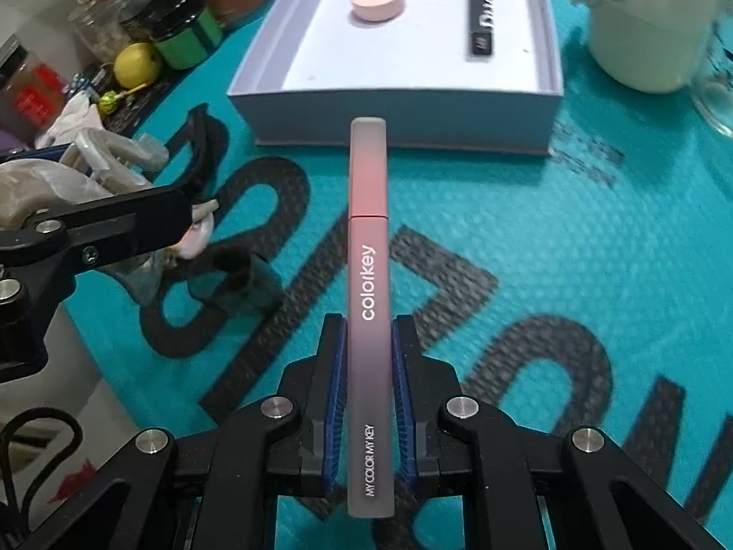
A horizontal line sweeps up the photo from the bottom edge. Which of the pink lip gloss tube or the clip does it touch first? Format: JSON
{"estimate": "the pink lip gloss tube"}
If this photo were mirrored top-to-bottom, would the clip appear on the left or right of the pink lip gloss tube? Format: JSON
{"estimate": "left"}
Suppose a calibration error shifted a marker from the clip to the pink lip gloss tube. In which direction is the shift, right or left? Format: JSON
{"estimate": "right"}
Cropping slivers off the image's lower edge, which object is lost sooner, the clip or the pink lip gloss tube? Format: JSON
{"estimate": "the pink lip gloss tube"}
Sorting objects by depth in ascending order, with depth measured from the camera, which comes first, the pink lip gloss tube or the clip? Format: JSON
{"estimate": "the clip"}
